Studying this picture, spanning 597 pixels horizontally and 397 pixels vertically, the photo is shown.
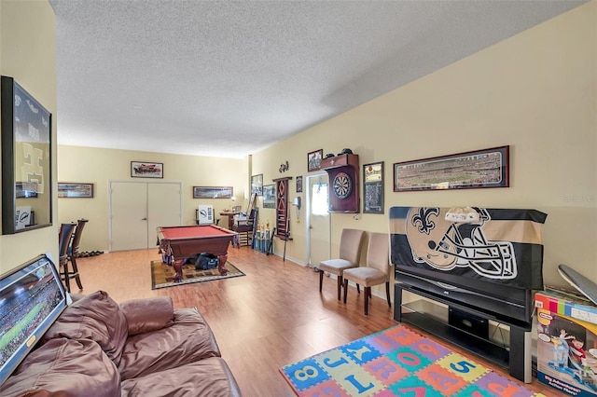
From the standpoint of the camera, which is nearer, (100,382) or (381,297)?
(100,382)

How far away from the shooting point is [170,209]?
7.88 metres

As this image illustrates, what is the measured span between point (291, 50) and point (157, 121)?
3.43 meters

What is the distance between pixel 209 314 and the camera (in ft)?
10.6

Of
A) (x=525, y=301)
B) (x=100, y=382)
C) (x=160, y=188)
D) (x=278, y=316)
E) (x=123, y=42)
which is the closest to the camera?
(x=100, y=382)

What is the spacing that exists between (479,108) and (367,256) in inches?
91.0

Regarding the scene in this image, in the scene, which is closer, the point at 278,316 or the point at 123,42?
the point at 123,42

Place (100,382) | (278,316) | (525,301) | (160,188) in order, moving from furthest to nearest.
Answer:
(160,188) > (278,316) > (525,301) > (100,382)

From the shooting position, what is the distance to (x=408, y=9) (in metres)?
2.00

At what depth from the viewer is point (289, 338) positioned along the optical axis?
104 inches

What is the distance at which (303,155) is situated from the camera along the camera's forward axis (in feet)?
18.2

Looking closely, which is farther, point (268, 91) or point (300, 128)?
point (300, 128)

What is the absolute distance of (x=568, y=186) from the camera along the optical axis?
2.10 m

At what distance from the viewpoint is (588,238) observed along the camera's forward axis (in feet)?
6.55

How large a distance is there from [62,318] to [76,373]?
72 cm

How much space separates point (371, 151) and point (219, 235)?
10.00ft

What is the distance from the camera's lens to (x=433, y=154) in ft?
10.0

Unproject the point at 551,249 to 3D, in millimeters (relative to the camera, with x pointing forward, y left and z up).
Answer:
(2170, -2141, -430)

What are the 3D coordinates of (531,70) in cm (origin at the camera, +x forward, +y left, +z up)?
(229, -207, 114)

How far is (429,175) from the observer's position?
3086 millimetres

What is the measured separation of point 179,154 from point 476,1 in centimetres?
786

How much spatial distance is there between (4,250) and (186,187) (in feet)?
23.3

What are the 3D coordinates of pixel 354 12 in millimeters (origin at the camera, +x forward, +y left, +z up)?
(2033, -447, 1474)
